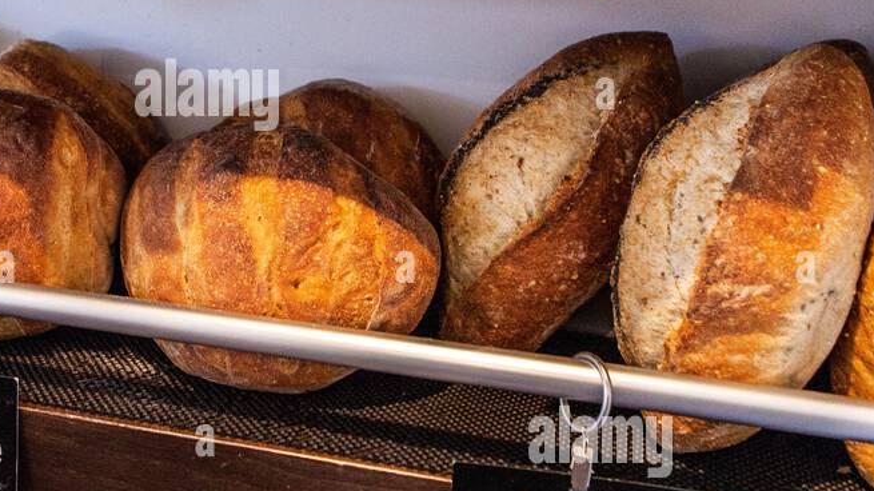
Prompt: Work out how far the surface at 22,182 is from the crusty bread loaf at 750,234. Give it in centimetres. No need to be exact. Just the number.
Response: 44

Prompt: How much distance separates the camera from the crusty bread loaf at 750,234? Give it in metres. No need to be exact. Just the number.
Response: 0.87

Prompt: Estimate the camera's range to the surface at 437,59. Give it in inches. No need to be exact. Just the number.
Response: 46

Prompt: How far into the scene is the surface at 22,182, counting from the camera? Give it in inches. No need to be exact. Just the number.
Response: 41

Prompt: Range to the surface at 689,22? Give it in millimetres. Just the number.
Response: 1087

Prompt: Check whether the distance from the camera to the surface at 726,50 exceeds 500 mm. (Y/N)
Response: Y.

